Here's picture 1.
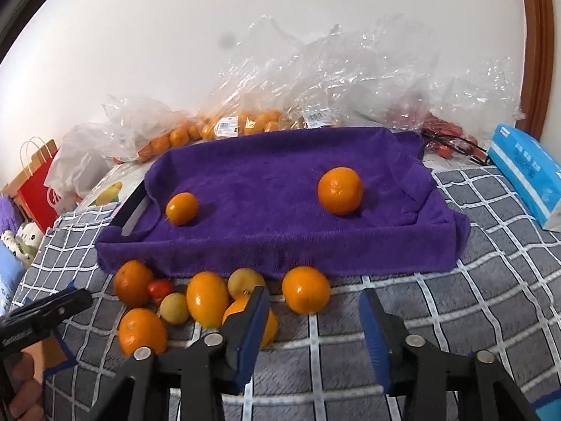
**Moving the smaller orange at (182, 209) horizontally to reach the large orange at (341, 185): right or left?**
Right

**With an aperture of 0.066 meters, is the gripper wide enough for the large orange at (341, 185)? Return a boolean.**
True

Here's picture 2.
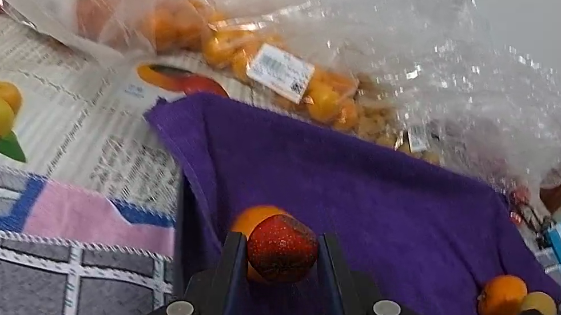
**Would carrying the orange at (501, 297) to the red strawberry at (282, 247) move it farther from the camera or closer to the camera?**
Closer

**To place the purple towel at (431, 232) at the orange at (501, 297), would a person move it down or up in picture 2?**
Down

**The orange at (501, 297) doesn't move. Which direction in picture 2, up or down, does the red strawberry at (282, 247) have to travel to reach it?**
Down

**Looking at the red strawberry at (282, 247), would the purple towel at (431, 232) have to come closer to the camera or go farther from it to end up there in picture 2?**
Closer

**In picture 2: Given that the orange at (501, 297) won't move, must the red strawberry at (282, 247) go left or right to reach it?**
Right

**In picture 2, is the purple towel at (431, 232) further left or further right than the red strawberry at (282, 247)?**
Right

